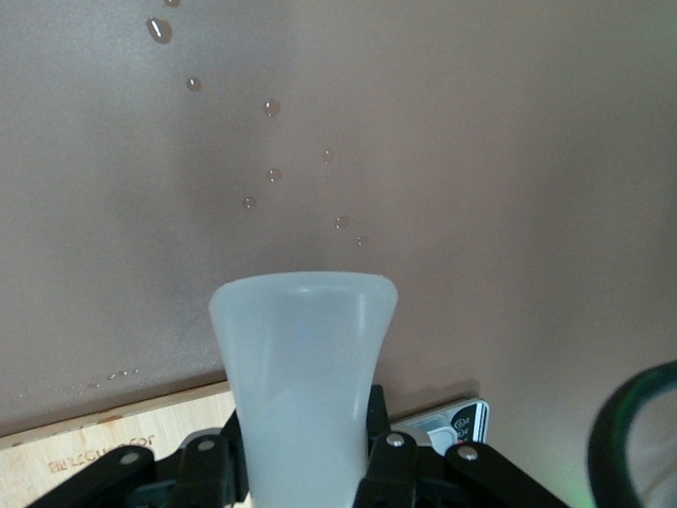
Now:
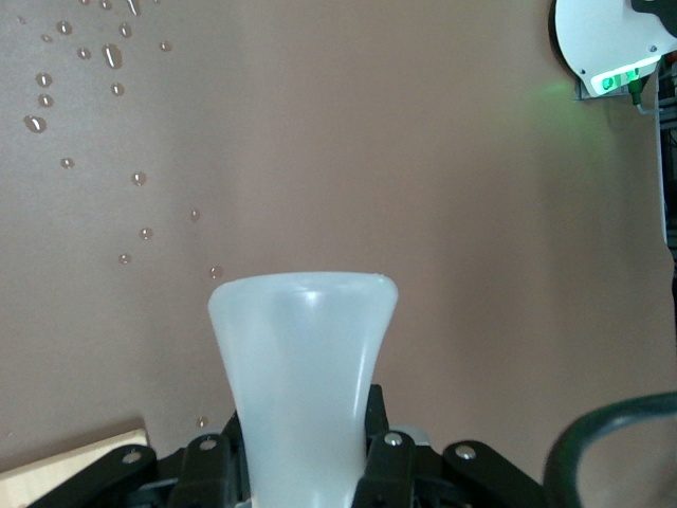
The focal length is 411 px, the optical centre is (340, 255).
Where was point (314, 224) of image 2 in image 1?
[451, 174]
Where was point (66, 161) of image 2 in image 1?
[192, 81]
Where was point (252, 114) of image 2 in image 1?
[407, 30]
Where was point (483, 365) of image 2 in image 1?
[580, 331]
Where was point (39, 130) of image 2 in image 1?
[163, 39]
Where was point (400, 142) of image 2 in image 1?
[565, 77]
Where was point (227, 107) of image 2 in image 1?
[381, 18]
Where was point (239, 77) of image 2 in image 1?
out of view
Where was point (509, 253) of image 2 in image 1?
[642, 218]
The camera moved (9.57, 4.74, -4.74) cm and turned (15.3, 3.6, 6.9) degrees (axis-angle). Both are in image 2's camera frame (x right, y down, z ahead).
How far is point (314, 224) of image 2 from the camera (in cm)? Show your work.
In image 1: (451, 174)
Lens distortion: small
Corrected for the turn = (451, 174) rotated by (-15.3, -3.6, -6.9) degrees = (418, 274)
Parallax in x = 418 - 314 = 104 px
Pixels from centre = 418 - 340 = 78 px
Depth = (focal length * move right - pixels from centre * move ahead) / parallax = (411 * 9.57 - 78 * (-4.74)) / 104 = (3933.27 - (-369.72)) / 104 = 4302.99 / 104 = 41.4 cm
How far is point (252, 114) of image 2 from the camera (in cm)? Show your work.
In image 1: (407, 30)
Lens distortion: small
Corrected for the turn = (407, 30) rotated by (-15.3, -3.6, -6.9) degrees = (357, 154)
Parallax in x = 357 - 252 = 105 px
Pixels from centre = 357 - 340 = 17 px
Depth = (focal length * move right - pixels from centre * move ahead) / parallax = (411 * 9.57 - 17 * (-4.74)) / 105 = (3933.27 - (-80.58)) / 105 = 4013.85 / 105 = 38.2 cm
